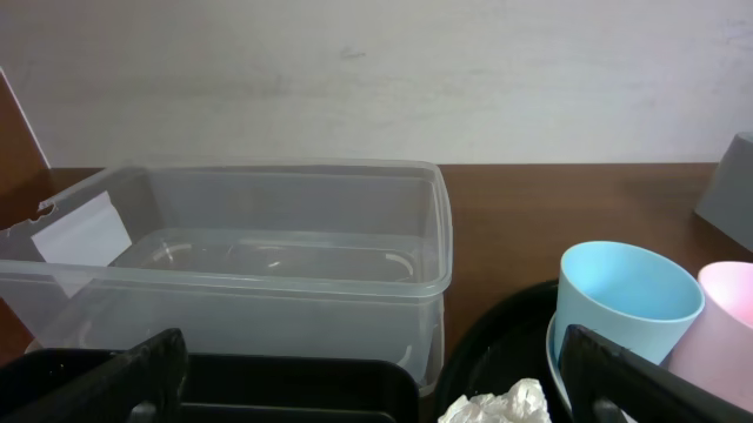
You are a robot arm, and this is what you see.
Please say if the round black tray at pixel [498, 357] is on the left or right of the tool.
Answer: I'm going with right.
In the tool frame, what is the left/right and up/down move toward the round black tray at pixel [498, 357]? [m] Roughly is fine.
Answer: It's 0.09 metres to the right and 0.16 metres down in the gripper's frame.
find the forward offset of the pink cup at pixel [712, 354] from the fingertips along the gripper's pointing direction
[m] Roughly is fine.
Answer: 0.09 metres more.
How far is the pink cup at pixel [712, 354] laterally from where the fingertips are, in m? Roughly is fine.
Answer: My estimate is 0.20 metres to the right.
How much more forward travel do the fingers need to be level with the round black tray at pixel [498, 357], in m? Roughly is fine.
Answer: Approximately 0.14 metres.
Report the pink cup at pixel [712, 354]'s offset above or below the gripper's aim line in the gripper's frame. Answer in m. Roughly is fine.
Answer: The TCP, moving up or down in the gripper frame to center on the pink cup at pixel [712, 354], needs to go 0.10 metres down.
